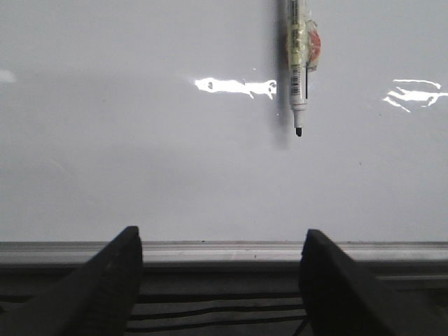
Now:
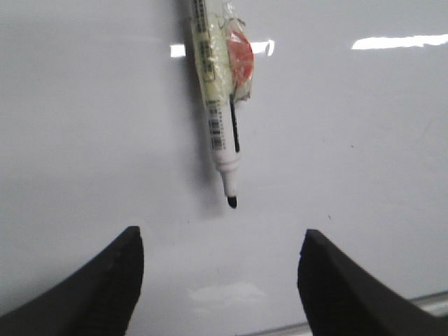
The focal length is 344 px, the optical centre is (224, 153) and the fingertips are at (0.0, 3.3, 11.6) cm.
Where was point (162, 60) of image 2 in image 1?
[263, 43]
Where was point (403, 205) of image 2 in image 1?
[415, 163]
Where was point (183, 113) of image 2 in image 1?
[272, 77]
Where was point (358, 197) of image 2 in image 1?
[383, 152]
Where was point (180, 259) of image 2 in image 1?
[256, 172]
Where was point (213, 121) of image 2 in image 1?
[294, 77]
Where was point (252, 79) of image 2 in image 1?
[318, 61]
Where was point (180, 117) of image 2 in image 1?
[270, 79]
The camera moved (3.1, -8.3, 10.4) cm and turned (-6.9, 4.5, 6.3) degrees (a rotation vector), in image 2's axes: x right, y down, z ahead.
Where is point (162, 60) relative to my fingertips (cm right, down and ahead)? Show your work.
Same point in image 1: (263, 43)
Lens distortion: small
Corrected for the turn = (263, 43) rotated by (6.9, -4.5, -6.3) degrees = (222, -6)
Shift in y = -6 - 60 = -66 px
Pixels from centre = -6 - 153 = -159 px
Depth = (focal length * move down - pixels from centre * move ahead) / shift = (344 * (-8.3) - (-159) * 10.4) / (-66) = (-2855.2 - (-1653.6)) / (-66) = -1201.6 / (-66) = 18.2 cm
Right of the camera = (x - centre x) * depth / focal length = (162 - 224) * 18.2 / 344 = -3.3 cm
Down from the camera = (y - centre y) * depth / focal length = (60 - 153) * 18.2 / 344 = -4.9 cm
Offset = (right, down, depth) - fingertips = (-3.3, -4.9, 18.2) - (0.0, 3.3, 11.6) = (-3.3, -8.2, 6.6) cm
Is that point where the fingertips would close? no
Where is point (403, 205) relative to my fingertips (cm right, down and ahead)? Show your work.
Same point in image 1: (415, 163)
Lens distortion: small
Corrected for the turn = (415, 163) rotated by (6.9, -4.5, -6.3) degrees = (380, 103)
Shift in y = 103 - 205 = -102 px
Pixels from centre = 103 - 153 = -50 px
Depth = (focal length * move down - pixels from centre * move ahead) / shift = (344 * (-8.3) - (-50) * 10.4) / (-102) = (-2855.2 - (-520)) / (-102) = -2335.2 / (-102) = 22.9 cm
Right of the camera = (x - centre x) * depth / focal length = (403 - 224) * 22.9 / 344 = 11.9 cm
Down from the camera = (y - centre y) * depth / focal length = (205 - 153) * 22.9 / 344 = 3.5 cm
Offset = (right, down, depth) - fingertips = (11.9, 3.5, 22.9) - (0.0, 3.3, 11.6) = (11.9, 0.2, 11.3) cm
Is that point where the fingertips would close? no
